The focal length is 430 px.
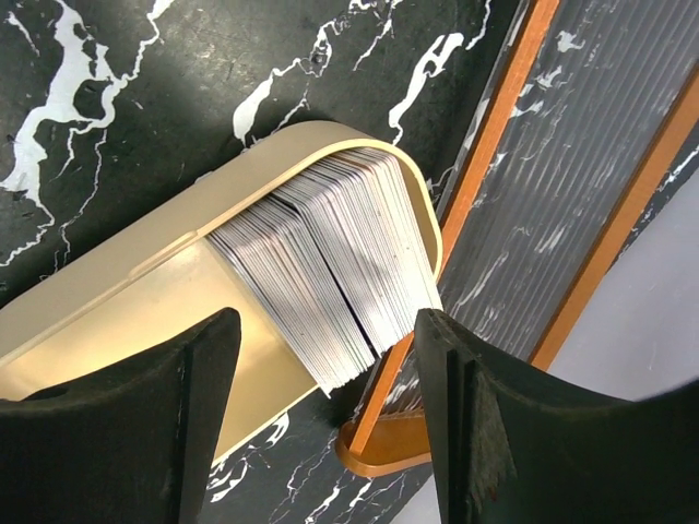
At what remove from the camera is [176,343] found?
10.4cm

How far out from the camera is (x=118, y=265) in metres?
0.139

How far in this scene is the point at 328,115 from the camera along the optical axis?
185mm

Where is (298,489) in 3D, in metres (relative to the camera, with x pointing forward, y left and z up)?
(0.319, 0.039, -0.167)

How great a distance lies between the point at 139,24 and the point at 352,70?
0.267ft

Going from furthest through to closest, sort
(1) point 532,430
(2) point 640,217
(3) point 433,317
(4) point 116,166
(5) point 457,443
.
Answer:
(2) point 640,217 → (4) point 116,166 → (3) point 433,317 → (5) point 457,443 → (1) point 532,430

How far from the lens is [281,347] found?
0.223 metres

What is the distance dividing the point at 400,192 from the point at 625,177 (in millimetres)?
245

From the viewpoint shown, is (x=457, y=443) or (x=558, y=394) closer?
(x=558, y=394)

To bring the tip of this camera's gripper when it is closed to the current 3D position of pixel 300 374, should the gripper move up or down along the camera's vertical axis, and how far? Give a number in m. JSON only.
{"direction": "down", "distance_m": 0.035}

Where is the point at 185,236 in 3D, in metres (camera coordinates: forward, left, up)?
(0.136, 0.052, 0.009)

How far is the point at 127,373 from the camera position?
0.085 m

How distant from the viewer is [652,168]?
0.303 metres

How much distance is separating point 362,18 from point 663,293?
38.6 centimetres

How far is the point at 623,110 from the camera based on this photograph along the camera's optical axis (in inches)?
10.91

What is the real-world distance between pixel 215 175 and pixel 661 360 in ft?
1.374

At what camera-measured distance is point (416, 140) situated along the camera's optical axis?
21.4cm

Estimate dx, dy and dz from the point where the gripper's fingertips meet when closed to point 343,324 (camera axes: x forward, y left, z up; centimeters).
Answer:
(1.8, -0.5, -0.6)

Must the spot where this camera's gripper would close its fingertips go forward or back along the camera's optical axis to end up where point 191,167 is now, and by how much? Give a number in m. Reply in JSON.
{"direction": "forward", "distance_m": 0.019}

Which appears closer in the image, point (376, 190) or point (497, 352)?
point (497, 352)

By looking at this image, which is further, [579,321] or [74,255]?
[579,321]

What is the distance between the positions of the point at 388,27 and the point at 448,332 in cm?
13.5

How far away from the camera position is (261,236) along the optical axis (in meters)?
0.134

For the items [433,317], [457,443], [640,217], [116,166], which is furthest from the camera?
[640,217]

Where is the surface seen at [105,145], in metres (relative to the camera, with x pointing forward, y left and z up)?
(0.150, 0.087, 0.043)

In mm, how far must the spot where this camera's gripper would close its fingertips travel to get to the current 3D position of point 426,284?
50

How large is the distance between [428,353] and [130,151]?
0.126 m
